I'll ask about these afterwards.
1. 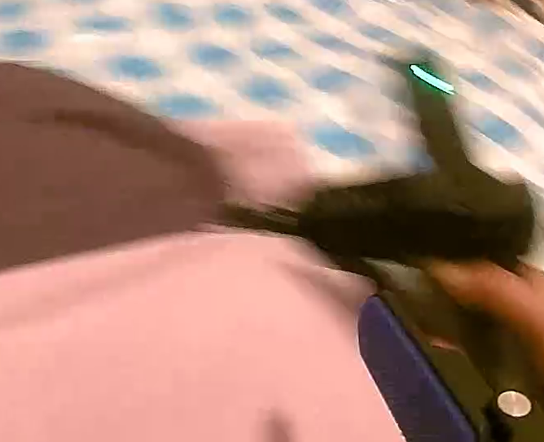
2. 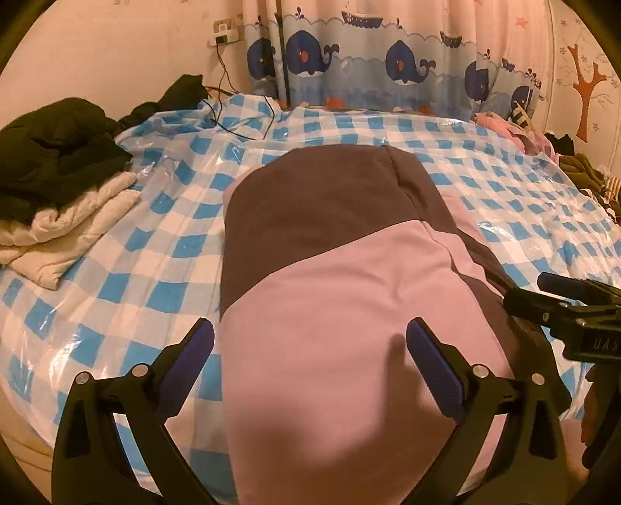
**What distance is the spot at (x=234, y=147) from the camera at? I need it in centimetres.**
59.8 cm.

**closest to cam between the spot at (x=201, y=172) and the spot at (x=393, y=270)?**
The spot at (x=393, y=270).

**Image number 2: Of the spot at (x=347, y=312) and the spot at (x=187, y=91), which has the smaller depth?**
The spot at (x=347, y=312).

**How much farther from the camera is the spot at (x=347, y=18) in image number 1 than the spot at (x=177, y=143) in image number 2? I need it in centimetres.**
30.4 cm.

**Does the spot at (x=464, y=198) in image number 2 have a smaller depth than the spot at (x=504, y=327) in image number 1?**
No.

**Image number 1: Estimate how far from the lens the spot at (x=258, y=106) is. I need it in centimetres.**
53.6 cm.

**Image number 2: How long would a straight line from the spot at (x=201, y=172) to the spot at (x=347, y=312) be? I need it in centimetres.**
56.1 cm.

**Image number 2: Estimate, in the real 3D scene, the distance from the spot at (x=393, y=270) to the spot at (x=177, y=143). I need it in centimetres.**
61.5 cm.

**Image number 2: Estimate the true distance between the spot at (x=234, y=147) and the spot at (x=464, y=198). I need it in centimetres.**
61.5 cm.

